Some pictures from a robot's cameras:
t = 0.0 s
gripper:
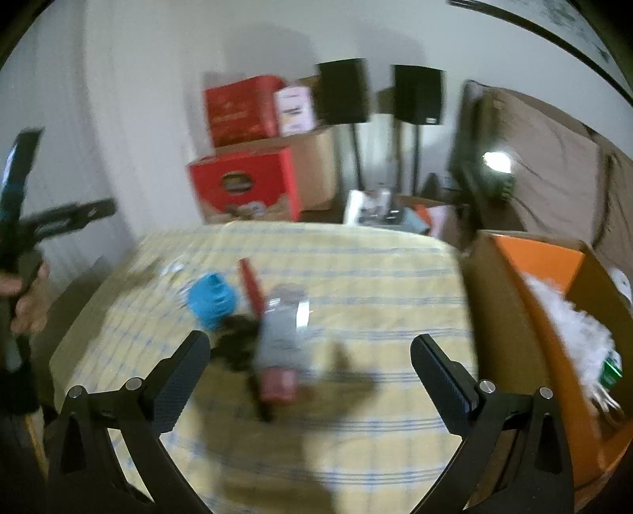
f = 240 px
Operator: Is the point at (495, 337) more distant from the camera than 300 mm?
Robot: Nope
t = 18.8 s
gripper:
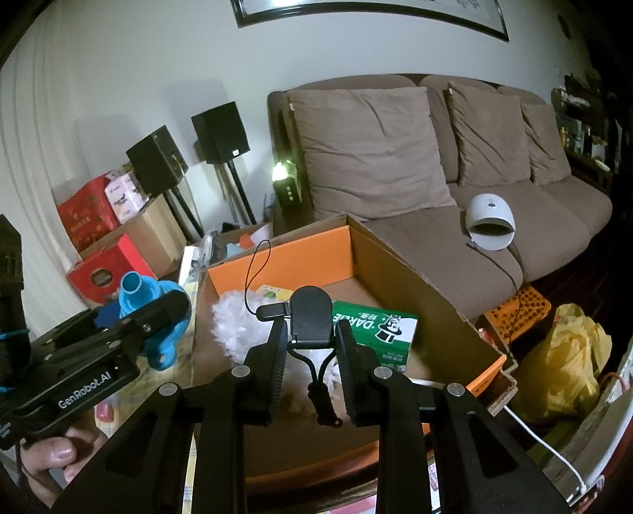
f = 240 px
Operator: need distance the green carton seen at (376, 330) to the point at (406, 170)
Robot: About 695 mm, straight-line.
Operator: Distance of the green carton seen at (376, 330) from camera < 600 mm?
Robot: Yep
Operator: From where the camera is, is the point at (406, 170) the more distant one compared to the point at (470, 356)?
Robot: Yep
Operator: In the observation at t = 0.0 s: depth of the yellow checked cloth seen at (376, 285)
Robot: About 282 mm.
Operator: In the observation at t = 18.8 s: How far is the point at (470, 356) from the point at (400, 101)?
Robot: Best guess: 908 mm.
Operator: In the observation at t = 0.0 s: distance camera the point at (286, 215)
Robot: I'd say 728 mm.
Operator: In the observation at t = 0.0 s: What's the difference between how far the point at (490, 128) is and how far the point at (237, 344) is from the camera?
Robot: 348 mm more distance.
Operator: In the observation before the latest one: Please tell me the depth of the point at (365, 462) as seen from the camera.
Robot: 135 mm, roughly.
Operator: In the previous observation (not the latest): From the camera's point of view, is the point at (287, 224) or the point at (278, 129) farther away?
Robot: I think the point at (278, 129).
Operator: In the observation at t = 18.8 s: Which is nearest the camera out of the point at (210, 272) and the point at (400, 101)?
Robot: The point at (210, 272) is the nearer one.
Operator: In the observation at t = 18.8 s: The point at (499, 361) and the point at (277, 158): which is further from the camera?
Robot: The point at (277, 158) is the more distant one.
